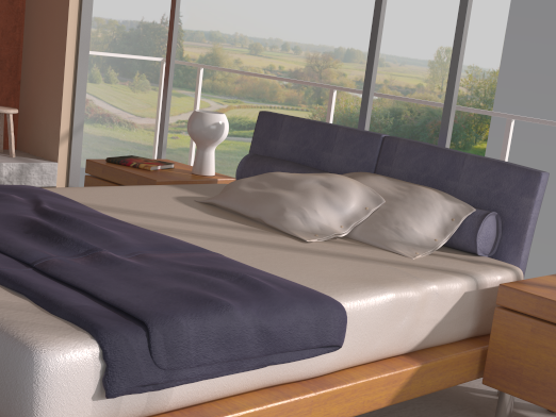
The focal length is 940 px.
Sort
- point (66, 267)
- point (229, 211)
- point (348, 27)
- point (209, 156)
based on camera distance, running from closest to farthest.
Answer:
1. point (66, 267)
2. point (229, 211)
3. point (209, 156)
4. point (348, 27)

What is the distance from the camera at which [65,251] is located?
2.93m

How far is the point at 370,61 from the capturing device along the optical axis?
4.94 meters

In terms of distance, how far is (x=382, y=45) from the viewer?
2388cm

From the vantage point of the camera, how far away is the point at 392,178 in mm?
4166

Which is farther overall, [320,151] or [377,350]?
[320,151]

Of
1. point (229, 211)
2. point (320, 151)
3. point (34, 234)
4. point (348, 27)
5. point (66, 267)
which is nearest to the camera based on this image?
point (66, 267)

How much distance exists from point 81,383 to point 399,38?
22398 mm

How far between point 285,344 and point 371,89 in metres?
2.51

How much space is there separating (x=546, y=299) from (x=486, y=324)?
369mm

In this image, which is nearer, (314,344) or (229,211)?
(314,344)

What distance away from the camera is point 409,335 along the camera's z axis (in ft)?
10.6

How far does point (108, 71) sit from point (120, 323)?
21641 mm

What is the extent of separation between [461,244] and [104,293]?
1.76 meters

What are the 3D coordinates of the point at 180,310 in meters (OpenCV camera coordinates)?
(-0.26, 0.27, 2.50)

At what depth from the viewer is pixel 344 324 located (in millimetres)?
2879

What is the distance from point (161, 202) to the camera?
415 cm

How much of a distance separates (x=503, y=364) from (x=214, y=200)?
4.84ft

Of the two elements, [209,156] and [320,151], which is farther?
[209,156]

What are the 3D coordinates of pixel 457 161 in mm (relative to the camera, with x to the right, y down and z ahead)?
(778, -205, 4090)

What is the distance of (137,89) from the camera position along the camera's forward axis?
77.2ft

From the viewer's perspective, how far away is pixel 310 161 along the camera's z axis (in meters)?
4.66

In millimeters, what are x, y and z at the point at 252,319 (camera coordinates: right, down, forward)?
(-69, 308, 2604)
